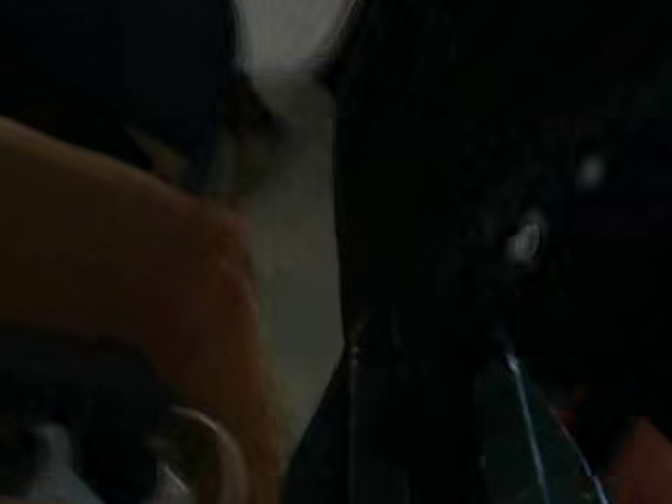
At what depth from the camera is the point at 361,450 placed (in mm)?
76

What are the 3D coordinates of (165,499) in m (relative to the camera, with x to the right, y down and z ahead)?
(-0.105, 0.152, 0.478)

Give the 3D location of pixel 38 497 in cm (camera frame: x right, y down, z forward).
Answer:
(-15.5, 12.7, 40.3)

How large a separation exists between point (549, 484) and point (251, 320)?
1.567 feet

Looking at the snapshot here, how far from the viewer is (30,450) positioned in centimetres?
41.7

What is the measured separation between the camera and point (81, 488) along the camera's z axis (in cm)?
41.7

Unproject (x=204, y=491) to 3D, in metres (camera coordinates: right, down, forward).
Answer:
(-0.084, 0.153, 0.496)

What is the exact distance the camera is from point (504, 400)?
3.11 inches

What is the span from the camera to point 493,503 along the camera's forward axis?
0.07m

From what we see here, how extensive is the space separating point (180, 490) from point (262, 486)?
72 millimetres

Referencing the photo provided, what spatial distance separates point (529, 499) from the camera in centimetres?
7.1

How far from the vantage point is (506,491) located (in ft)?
0.24

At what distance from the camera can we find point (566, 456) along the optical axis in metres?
0.08

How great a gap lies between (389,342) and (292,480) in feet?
0.06

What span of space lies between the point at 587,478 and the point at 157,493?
425mm

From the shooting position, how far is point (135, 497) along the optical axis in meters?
0.45

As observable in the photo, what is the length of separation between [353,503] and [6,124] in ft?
1.67
